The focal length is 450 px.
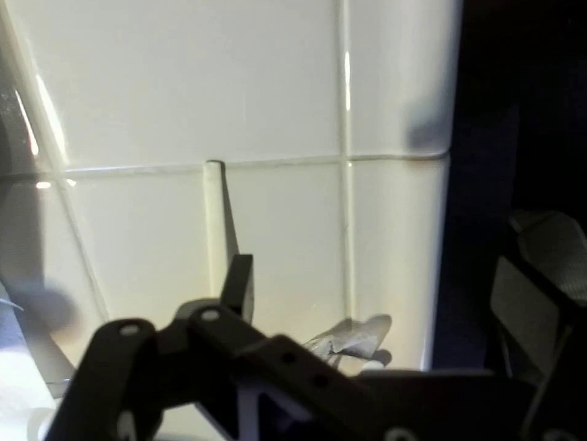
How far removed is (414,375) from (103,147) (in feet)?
0.659

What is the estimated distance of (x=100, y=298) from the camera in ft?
0.917

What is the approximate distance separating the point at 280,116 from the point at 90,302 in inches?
6.70

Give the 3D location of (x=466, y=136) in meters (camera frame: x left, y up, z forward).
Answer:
(-0.207, 0.100, 0.541)

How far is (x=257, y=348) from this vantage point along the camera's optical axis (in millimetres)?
94

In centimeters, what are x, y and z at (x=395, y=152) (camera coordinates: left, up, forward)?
(-5.2, 3.5, 23.0)

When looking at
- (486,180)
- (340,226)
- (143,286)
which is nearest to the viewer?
(340,226)

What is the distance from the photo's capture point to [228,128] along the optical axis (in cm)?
22.8

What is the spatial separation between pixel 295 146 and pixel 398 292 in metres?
0.109

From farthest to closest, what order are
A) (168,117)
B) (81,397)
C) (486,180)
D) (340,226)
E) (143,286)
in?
(486,180) → (143,286) → (340,226) → (168,117) → (81,397)

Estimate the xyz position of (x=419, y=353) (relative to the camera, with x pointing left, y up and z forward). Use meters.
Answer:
(-0.081, -0.086, 0.289)

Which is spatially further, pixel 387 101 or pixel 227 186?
pixel 227 186

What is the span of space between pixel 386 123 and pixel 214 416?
162 mm

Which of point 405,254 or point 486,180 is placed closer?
point 405,254

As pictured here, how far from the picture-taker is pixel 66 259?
26.7 centimetres

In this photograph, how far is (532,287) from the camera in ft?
0.449

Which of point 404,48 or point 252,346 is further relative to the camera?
point 404,48

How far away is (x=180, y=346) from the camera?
111mm

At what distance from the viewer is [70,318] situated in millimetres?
287

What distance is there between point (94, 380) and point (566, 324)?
0.118 m

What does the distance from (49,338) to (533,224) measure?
0.699m

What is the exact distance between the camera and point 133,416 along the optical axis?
8.8 cm

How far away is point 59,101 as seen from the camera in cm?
22.6
